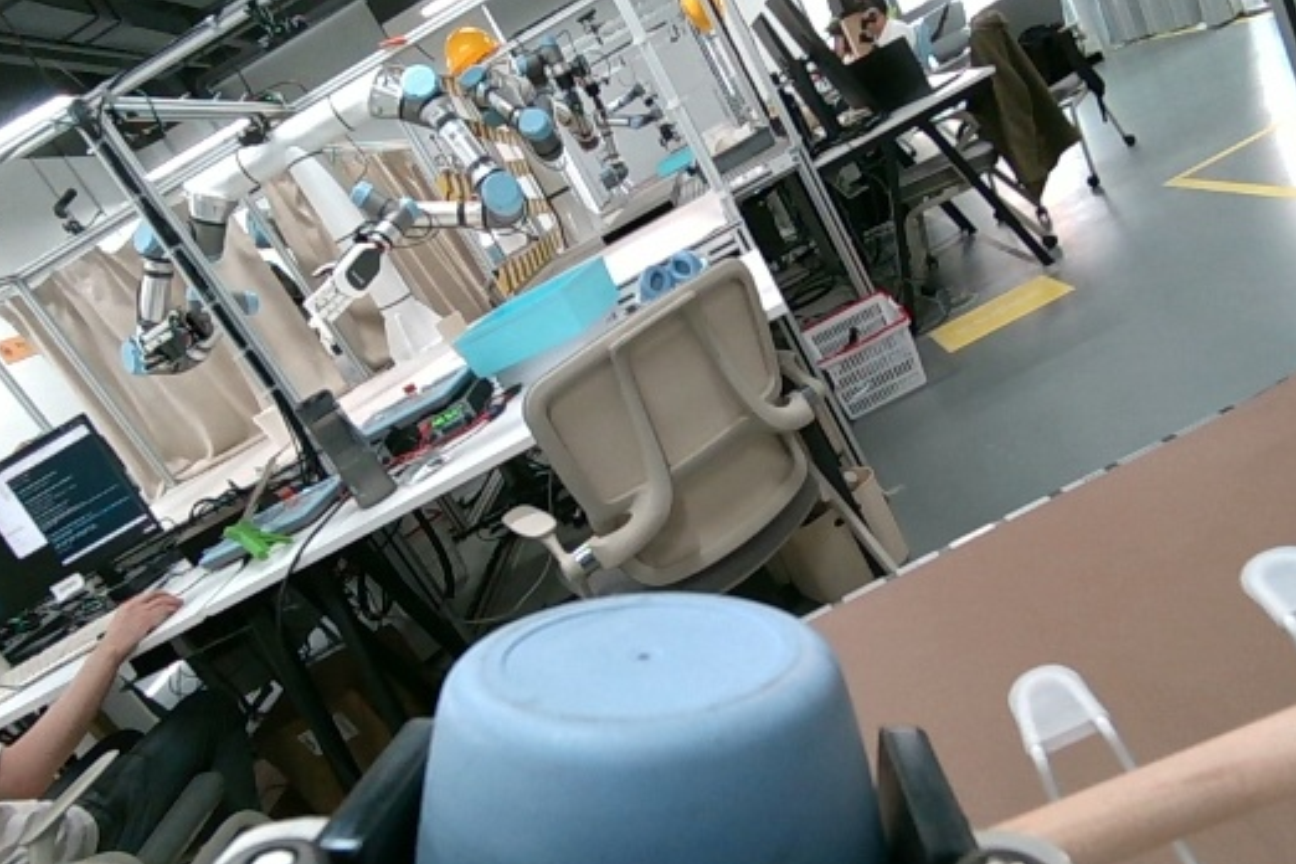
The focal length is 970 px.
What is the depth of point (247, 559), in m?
1.922
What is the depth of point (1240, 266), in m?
2.639
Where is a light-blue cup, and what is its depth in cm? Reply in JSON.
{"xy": [651, 845], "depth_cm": 10.2}
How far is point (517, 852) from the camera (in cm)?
10.4
